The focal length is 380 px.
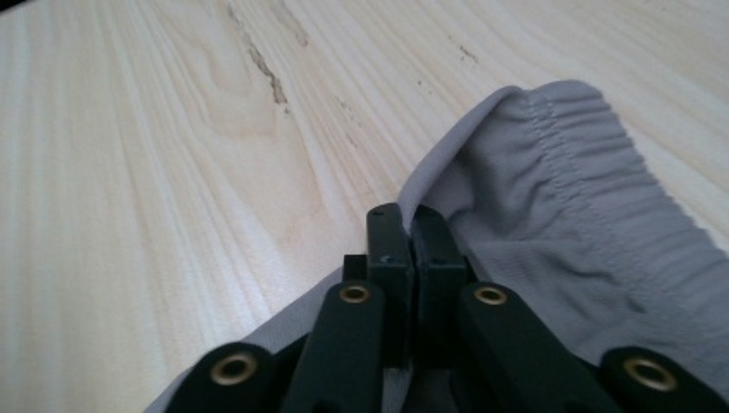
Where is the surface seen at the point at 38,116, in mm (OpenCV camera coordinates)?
(-171, -47, 195)

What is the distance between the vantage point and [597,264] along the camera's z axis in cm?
9.2

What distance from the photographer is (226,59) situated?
19.1 centimetres

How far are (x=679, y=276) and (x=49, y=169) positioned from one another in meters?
0.241

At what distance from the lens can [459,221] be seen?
0.359 ft

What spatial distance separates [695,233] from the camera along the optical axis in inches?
3.67

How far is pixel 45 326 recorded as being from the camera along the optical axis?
0.441ft

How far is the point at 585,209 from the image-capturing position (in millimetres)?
100

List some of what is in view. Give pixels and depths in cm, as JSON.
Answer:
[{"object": "gathered waistband", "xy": [557, 162], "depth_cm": 11.1}]

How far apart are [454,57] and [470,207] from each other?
84 millimetres

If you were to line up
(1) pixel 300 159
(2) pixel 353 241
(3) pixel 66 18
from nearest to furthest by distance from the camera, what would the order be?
(2) pixel 353 241, (1) pixel 300 159, (3) pixel 66 18

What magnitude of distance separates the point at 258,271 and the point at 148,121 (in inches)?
4.07

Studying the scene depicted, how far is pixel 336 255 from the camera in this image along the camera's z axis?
12.9 cm

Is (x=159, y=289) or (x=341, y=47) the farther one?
(x=341, y=47)

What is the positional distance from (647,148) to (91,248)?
0.682 feet

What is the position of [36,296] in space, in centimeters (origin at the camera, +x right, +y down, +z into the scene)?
(-12.4, 3.4, 14.1)

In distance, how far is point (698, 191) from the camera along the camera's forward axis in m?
0.119

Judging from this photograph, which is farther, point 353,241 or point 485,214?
point 353,241
